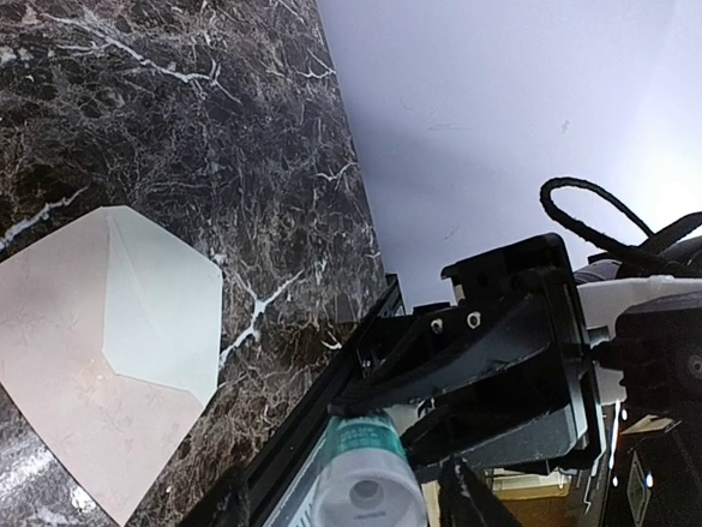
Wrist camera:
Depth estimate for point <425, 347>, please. 6 inches, roughly.
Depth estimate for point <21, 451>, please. 6 inches, roughly.
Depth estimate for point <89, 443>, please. 7 inches, roughly.
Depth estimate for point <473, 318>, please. 6 inches, roughly.
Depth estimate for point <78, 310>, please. 8 inches, roughly.
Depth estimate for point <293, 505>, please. 14 inches, roughly.
